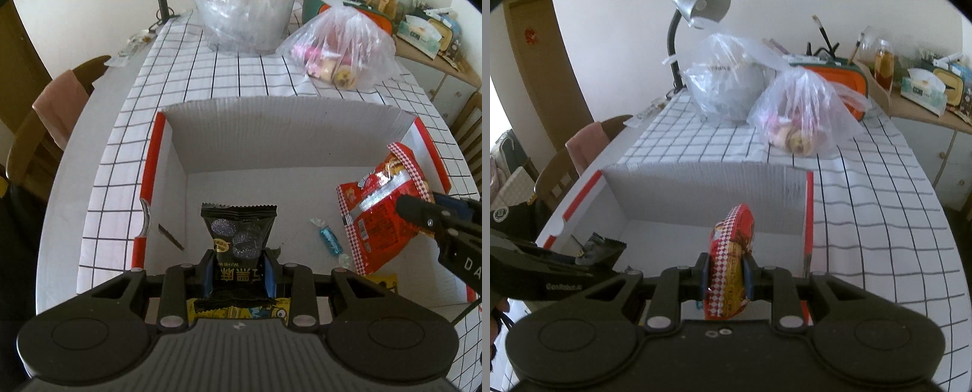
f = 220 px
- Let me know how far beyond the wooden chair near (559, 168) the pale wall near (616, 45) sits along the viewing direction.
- 4 inches
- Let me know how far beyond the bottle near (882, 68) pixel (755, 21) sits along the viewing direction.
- 6 inches
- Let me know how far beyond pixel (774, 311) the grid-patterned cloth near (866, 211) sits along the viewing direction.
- 9 inches
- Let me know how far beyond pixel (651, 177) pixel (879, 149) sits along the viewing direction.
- 4 inches
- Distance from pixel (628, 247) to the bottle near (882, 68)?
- 31 inches
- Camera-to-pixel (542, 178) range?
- 21 inches
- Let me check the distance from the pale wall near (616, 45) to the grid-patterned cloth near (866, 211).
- 42 inches
